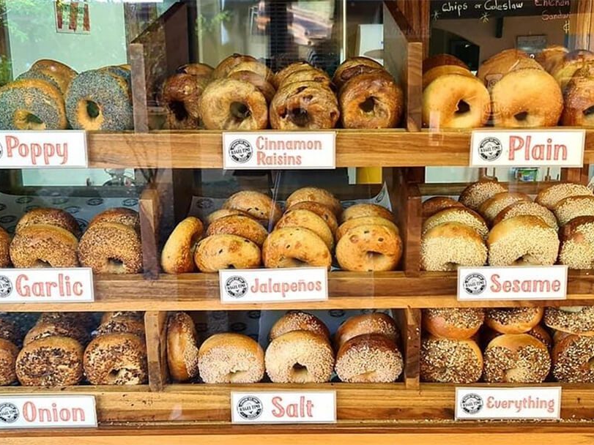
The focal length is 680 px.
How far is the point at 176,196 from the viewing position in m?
1.36

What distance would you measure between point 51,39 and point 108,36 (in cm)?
12

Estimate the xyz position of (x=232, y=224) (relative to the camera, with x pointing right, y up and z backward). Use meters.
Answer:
(-0.13, 0.00, -1.35)

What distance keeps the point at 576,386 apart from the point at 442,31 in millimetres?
769

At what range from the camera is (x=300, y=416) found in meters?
1.35

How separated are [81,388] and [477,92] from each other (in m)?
0.95

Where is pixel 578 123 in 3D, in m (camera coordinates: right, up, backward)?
(0.51, 0.18, -1.27)

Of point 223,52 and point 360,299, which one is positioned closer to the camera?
point 360,299

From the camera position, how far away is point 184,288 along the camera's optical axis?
1284mm

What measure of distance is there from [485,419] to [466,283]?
0.93ft

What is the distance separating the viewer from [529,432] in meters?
1.33

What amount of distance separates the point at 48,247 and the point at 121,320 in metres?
0.22

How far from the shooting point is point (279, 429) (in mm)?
1332

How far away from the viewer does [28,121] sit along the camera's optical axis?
1.28 meters

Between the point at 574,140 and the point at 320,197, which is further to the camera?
the point at 320,197

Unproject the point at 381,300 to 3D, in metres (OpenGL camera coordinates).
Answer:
(0.16, -0.15, -1.29)

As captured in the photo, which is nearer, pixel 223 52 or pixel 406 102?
pixel 406 102

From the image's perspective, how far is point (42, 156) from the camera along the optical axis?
1198mm

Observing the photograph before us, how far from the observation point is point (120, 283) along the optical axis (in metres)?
1.28

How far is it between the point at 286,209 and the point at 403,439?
1.68 feet

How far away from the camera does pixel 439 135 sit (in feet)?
3.93
